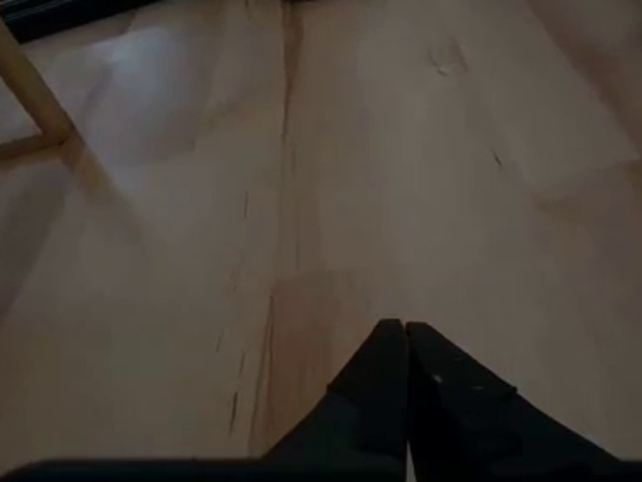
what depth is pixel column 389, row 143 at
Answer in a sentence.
The camera is separated from pixel column 389, row 143 by 22.9 cm.
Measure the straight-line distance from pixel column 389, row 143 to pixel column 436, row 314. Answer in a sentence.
Pixel column 436, row 314 lies at a distance from pixel column 389, row 143 of about 9.3 cm.
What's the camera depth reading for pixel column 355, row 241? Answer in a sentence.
Seen from the camera, pixel column 355, row 241 lies at a depth of 19.2 cm.
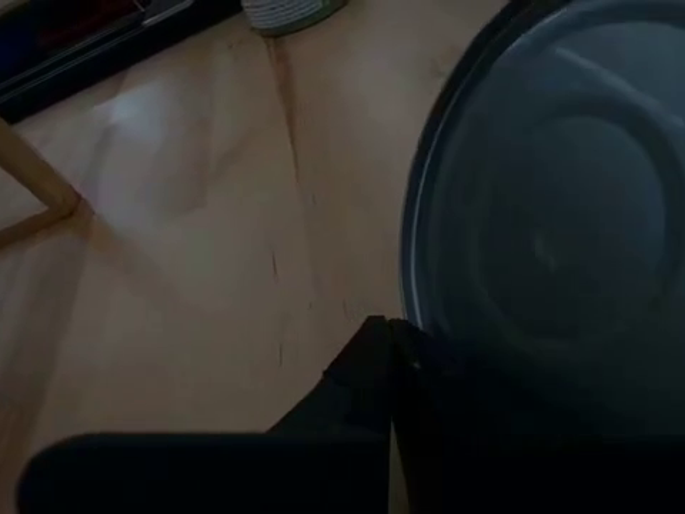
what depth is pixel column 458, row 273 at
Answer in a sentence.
The camera is separated from pixel column 458, row 273 by 12.0 cm.
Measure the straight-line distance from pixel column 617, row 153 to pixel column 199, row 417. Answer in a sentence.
Pixel column 199, row 417 lies at a distance from pixel column 617, row 153 of about 12.7 cm.
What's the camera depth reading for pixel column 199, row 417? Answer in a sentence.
Seen from the camera, pixel column 199, row 417 lies at a depth of 13.2 cm.
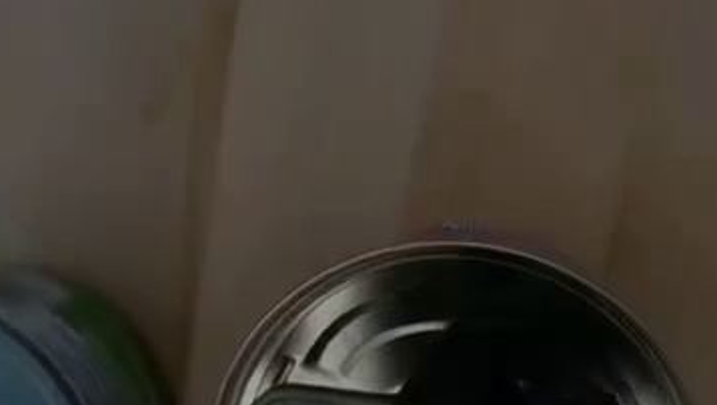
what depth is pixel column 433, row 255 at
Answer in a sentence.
The camera is separated from pixel column 433, row 255 by 10.9 cm.
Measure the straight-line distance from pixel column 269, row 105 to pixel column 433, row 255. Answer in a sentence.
Pixel column 433, row 255 lies at a distance from pixel column 269, row 105 of about 5.9 cm.
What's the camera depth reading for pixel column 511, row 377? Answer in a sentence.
Seen from the camera, pixel column 511, row 377 lies at a depth of 8.0 cm.
